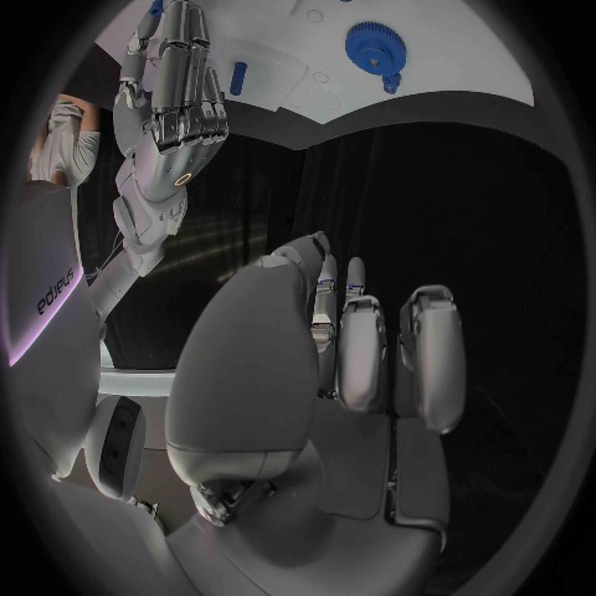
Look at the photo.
(1) What distance separates the surface at (x=268, y=195) from the surface at (x=272, y=137)?
Solution: Around 22.3 in.
(2) How far away does the surface at (x=296, y=154) sit from the point where this was shot?
Solution: Around 36.2 in.
(3) the surface at (x=276, y=181) vs the surface at (x=237, y=160), which is further away
Solution: The surface at (x=276, y=181).
